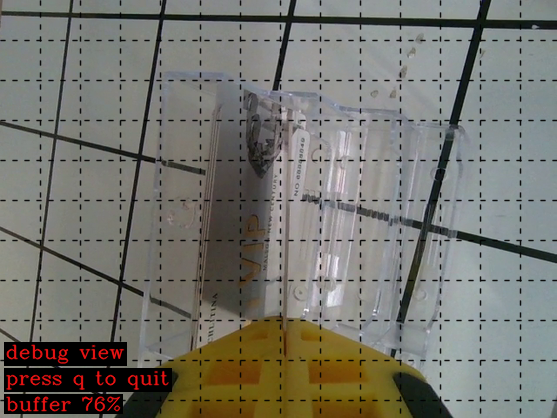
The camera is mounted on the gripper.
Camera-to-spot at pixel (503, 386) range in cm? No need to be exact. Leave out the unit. 16
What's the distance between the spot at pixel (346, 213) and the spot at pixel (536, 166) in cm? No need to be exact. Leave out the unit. 9
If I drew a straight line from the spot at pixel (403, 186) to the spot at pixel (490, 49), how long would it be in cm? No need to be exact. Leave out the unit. 7
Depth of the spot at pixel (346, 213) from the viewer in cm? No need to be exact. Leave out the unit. 19
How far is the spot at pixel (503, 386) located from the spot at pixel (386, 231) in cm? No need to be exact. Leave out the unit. 9
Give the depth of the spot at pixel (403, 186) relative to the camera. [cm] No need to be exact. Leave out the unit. 18
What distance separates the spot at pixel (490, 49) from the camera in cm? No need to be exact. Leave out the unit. 16
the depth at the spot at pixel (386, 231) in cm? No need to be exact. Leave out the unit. 18
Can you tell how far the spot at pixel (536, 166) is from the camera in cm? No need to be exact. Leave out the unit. 15
